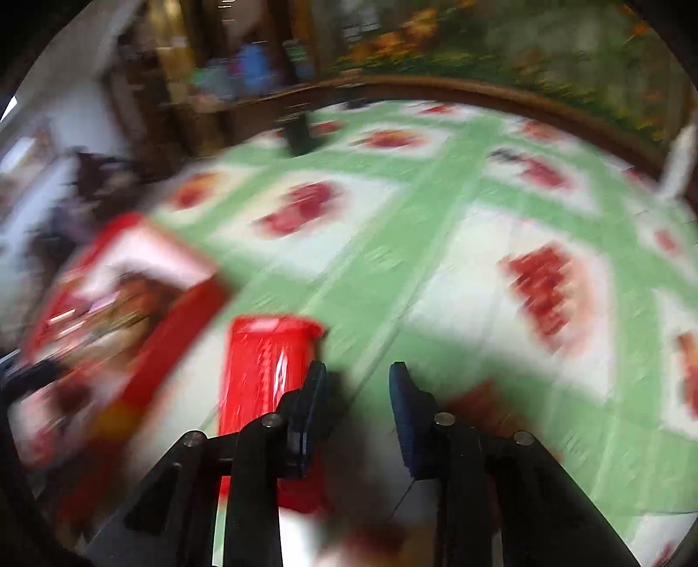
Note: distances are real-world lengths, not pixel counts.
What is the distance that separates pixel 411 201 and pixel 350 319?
0.410 feet

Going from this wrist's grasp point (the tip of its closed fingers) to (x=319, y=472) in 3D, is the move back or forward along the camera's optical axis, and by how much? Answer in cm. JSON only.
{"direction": "back", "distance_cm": 2.6}

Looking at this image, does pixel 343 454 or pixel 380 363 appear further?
pixel 380 363

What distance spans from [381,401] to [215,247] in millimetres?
194

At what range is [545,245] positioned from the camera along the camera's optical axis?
16.8 centimetres

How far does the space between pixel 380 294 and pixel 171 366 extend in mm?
145

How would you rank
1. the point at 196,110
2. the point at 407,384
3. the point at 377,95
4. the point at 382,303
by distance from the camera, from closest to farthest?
1. the point at 407,384
2. the point at 382,303
3. the point at 377,95
4. the point at 196,110

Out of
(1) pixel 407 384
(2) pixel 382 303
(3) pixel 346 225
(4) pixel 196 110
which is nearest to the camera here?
(1) pixel 407 384

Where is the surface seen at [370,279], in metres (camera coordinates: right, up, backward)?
(0.009, 0.013, -0.169)

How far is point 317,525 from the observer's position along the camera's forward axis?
3.46 inches

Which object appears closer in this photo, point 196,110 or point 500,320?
point 500,320

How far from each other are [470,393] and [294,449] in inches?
3.45

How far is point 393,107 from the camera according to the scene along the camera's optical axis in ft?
1.438

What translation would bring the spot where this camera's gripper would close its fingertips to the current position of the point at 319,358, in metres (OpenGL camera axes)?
(-0.021, 0.006, -0.011)

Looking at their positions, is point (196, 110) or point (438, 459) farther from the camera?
point (196, 110)

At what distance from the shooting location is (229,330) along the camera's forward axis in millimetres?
159

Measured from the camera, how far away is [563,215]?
188 mm

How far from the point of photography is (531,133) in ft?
1.052

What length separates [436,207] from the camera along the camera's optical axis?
20.7 cm

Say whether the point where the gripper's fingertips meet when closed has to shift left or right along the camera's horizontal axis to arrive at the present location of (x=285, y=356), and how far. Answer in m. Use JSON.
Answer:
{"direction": "left", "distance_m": 0.037}

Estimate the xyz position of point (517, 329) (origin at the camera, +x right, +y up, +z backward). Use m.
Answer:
(0.091, -0.016, -0.133)

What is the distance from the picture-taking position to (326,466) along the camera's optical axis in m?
0.106

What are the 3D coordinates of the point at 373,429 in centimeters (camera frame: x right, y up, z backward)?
(0.8, -6.0, -11.4)

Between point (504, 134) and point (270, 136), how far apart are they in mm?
390

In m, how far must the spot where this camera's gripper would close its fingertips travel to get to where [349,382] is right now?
0.006

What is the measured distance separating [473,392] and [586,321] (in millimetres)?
97

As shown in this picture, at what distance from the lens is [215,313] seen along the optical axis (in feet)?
0.550
